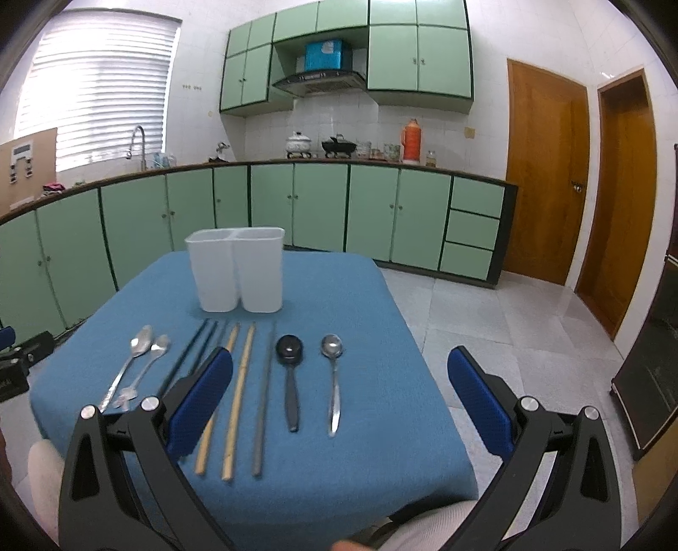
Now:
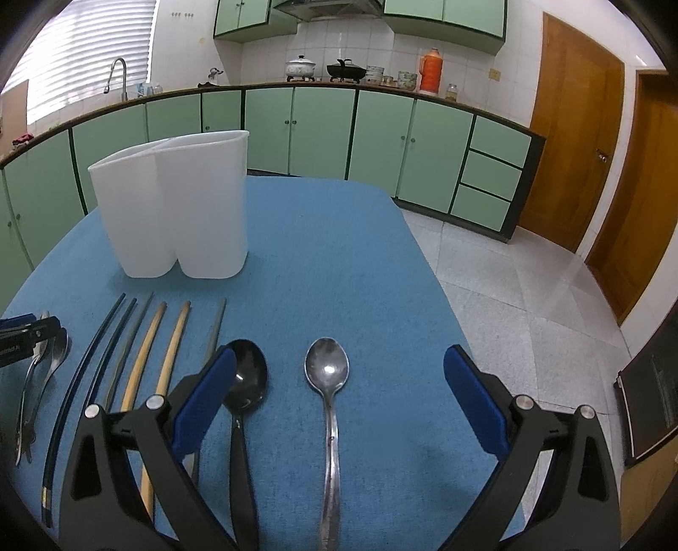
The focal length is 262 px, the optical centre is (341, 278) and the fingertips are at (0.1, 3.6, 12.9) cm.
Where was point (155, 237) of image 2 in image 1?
[229, 287]
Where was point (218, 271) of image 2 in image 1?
[267, 309]
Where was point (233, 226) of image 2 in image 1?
[278, 283]
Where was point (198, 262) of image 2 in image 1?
[254, 303]
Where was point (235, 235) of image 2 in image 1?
[277, 289]
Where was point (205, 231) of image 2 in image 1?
[262, 284]
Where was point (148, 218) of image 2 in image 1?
[226, 275]
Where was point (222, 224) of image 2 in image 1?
[272, 281]
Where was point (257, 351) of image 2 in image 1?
[298, 339]
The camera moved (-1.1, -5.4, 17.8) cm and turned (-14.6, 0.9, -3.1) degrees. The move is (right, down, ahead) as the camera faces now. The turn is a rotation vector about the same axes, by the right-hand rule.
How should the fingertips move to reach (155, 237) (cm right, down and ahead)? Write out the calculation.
Match in image 1: (229, 287)
Lens distortion: too large to triangulate
Depth ≈ 18.8 cm
Right of the camera ≈ -16.6 cm
Down from the camera ≈ -3.7 cm
From the fingertips = (right, down, depth) − fingertips = (-16.6, -3.7, 18.8) − (0.1, 3.6, 12.9) = (-16.7, -7.3, 5.9) cm
If I closed now, would that point be between the fingertips? no
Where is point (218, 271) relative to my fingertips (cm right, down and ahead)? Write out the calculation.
Match in image 1: (267, 309)
Lens distortion: too large to triangulate
Depth ≈ 21.2 cm
Right of the camera ≈ -10.8 cm
Down from the camera ≈ -0.6 cm
From the fingertips = (right, down, depth) − fingertips = (-10.8, -0.6, 21.2) − (0.1, 3.6, 12.9) = (-10.9, -4.2, 8.3) cm
If I closed now, would that point be between the fingertips? no
